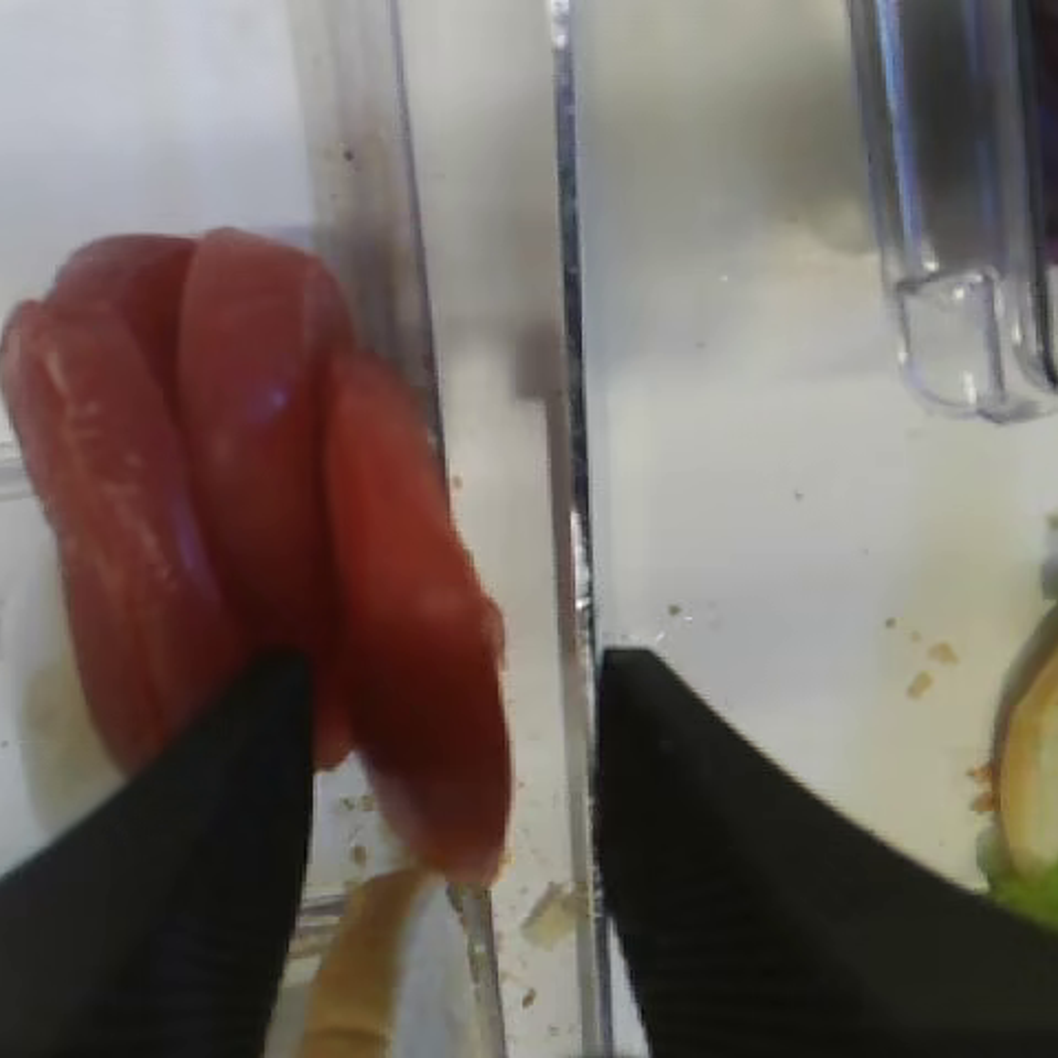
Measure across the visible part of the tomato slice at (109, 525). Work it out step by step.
Actual span ≈ 1.6 cm
Endpoints: (59, 542), (191, 499)
Span in pixels = √((191 − 59)² + (542 − 499)²) = 139 px
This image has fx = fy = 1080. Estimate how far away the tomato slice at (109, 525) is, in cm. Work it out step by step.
Depth = focal length × actual span / span in pixels = 1080 × 1.6 / 139 = 12.4 cm
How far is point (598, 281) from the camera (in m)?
0.177
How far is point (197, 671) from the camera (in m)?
0.120
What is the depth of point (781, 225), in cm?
17.6
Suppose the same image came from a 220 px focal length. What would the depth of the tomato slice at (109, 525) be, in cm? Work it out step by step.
Depth = focal length × actual span / span in pixels = 220 × 1.6 / 139 = 2.5 cm
